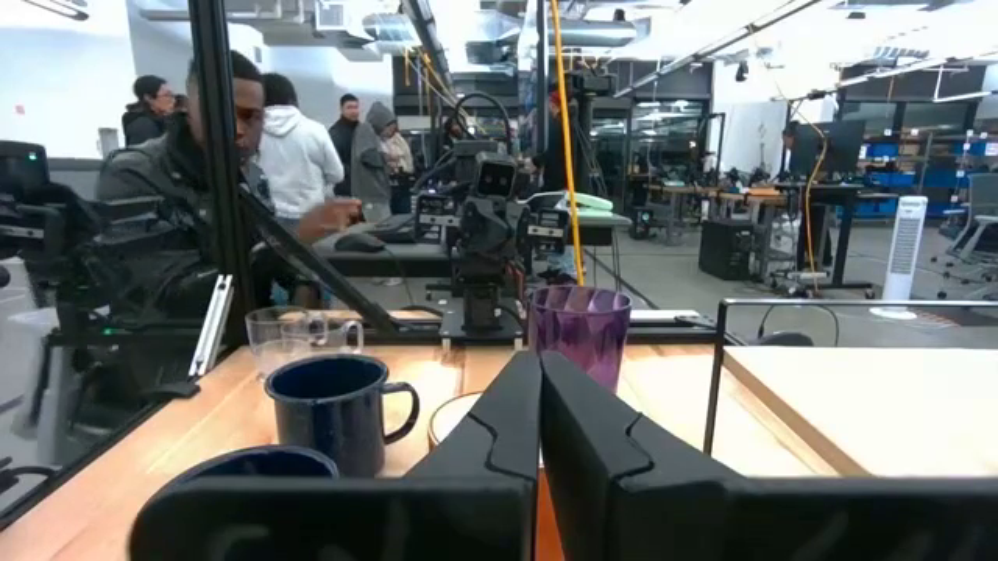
Prompt: From the camera's viewpoint, should the cup at [580, 314] be moved left or right to close the sideways gap to the navy mug at [328, 402]?
Response: left

Prompt: Starting at the cup at [580, 314] and applying the offset to the navy mug at [328, 402] twice, on which side of the navy mug at [328, 402] do you land, left or right?
Response: left

Prompt: Pushing a blind up over this picture from the bottom, which disappears first: the navy mug at [328, 402] or the cup at [580, 314]?
Response: the navy mug

